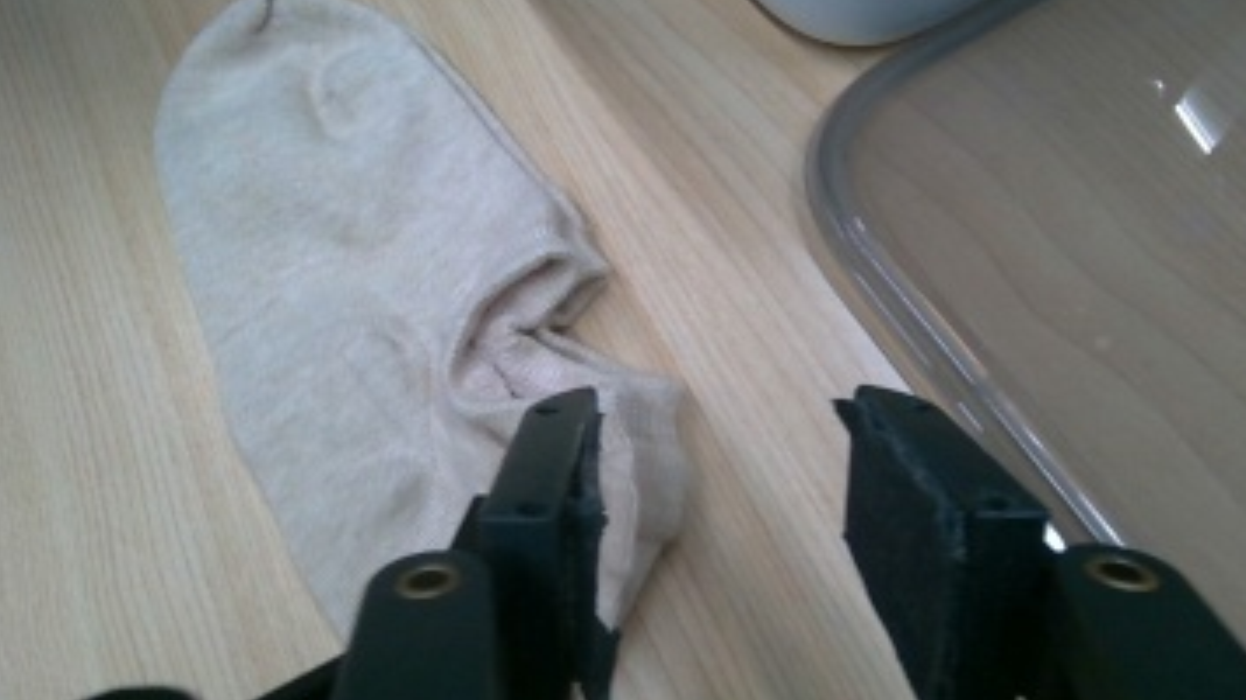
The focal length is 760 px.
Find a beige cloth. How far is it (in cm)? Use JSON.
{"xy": [390, 260], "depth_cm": 17.9}
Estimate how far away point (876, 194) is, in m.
0.167
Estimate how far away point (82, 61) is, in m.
0.213
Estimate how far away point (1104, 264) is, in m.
0.157
